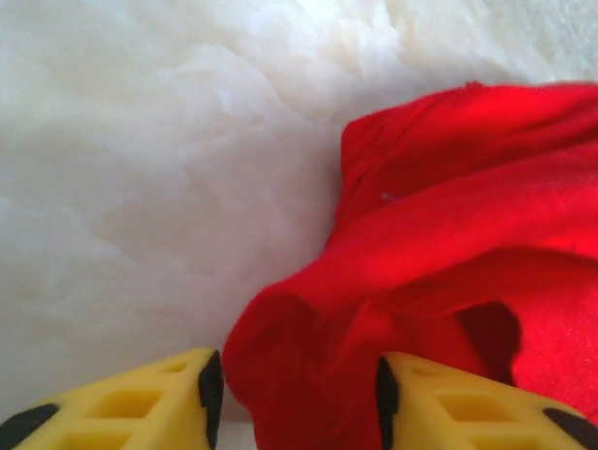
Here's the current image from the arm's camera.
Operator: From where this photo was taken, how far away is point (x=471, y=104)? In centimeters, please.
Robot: About 12.6 cm from the camera.
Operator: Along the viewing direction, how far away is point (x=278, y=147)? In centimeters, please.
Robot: Approximately 12.9 cm.
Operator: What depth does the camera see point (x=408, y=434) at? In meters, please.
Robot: Looks like 0.076 m.
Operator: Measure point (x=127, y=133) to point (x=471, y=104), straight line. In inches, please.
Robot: Around 4.2 in.
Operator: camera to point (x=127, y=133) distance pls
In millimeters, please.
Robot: Roughly 103 mm.
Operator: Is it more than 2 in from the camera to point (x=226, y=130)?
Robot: yes
